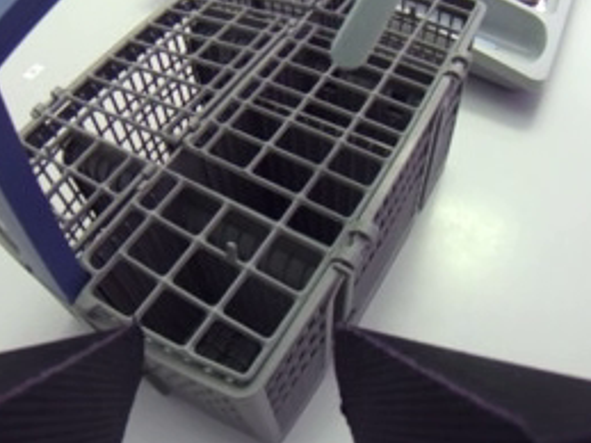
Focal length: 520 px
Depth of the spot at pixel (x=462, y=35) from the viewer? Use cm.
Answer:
About 21.5 centimeters
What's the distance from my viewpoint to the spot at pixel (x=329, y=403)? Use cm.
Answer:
About 24.8 centimeters
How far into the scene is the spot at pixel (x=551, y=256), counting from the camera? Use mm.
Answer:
About 285 millimeters
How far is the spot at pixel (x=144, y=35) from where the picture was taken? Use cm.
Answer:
About 23.1 centimeters
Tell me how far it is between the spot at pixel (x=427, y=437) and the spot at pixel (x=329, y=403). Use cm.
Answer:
About 19.0 centimeters
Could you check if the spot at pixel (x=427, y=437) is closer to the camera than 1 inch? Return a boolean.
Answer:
False
